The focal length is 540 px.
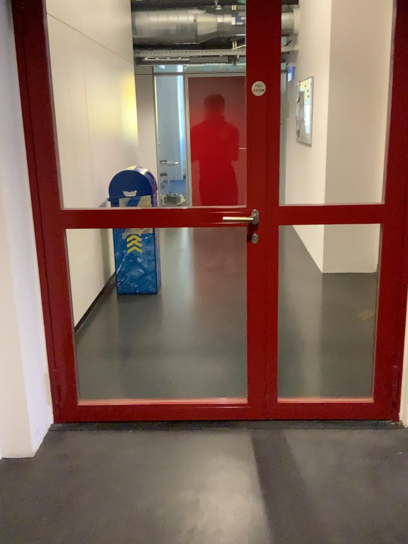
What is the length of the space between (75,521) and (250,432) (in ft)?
3.01

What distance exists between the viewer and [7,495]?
228 cm

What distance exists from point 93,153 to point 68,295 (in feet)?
6.27

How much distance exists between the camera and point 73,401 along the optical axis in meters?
2.75

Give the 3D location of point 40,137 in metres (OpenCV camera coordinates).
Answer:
(-0.73, -0.60, 2.40)

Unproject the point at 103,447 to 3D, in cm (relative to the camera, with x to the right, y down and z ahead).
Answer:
(-47, 82, 258)

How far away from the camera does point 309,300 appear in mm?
4376

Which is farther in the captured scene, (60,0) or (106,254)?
(106,254)

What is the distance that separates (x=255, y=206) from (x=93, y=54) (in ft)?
8.40

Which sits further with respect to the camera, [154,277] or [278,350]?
[154,277]

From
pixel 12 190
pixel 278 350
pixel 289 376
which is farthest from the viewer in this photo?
pixel 278 350

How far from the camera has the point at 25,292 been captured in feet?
8.11

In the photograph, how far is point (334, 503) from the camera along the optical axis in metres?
2.16

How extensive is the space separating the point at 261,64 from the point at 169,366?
6.30 ft

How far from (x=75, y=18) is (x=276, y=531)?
11.5 ft

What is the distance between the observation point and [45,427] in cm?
269

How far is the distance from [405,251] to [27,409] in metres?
1.86

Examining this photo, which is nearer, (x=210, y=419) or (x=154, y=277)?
(x=210, y=419)

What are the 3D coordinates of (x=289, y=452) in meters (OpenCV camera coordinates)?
(0.39, 0.82, 2.50)

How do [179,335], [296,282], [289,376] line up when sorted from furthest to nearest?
[296,282] → [179,335] → [289,376]

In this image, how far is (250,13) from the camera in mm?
2230

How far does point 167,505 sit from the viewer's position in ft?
7.16

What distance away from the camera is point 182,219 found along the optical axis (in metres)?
2.49
